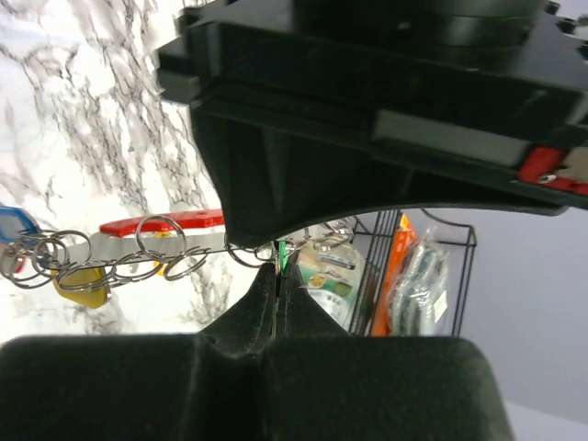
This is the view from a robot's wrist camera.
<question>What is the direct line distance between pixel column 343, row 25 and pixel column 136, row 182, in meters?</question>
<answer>0.340 m</answer>
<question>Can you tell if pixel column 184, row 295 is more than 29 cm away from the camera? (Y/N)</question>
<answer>Y</answer>
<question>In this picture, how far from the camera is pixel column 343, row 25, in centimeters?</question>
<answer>7.0 cm</answer>
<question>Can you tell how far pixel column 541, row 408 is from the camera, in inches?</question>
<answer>25.0 in</answer>
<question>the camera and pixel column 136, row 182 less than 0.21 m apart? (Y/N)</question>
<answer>N</answer>
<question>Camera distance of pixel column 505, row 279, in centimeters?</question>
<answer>60.7 cm</answer>
